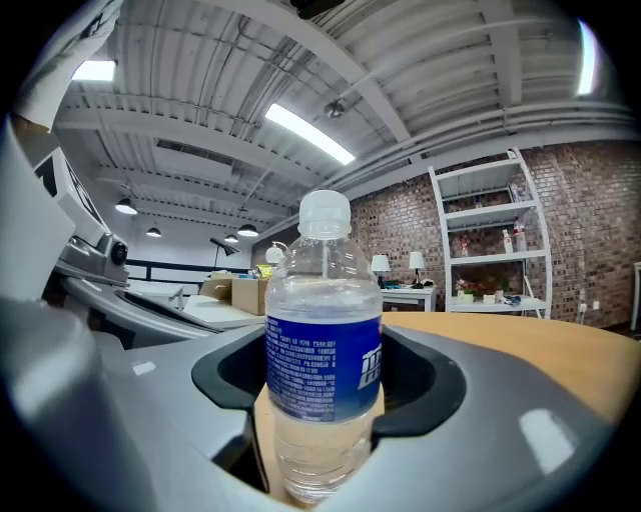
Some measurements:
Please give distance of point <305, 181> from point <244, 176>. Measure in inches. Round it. 49
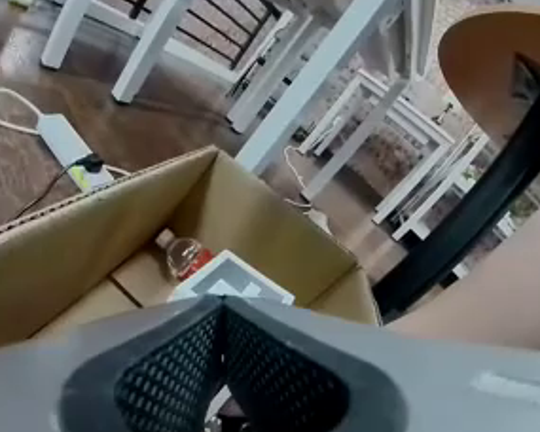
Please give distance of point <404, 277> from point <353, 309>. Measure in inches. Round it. 39
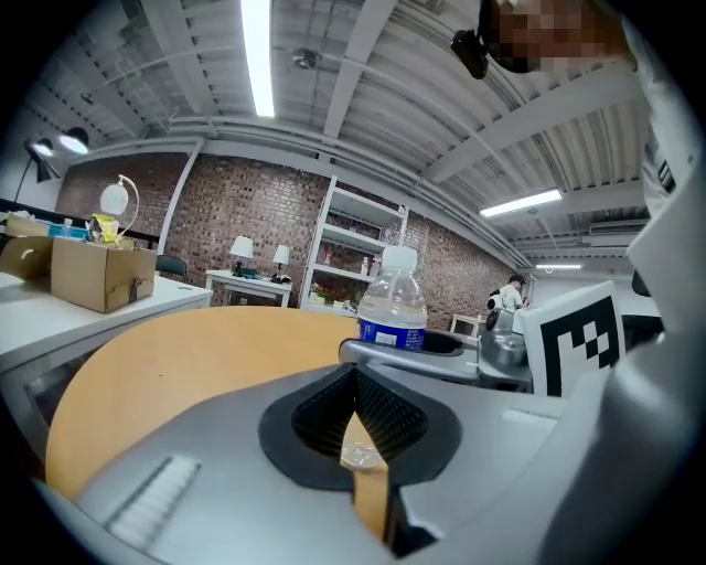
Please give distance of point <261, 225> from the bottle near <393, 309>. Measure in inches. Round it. 94
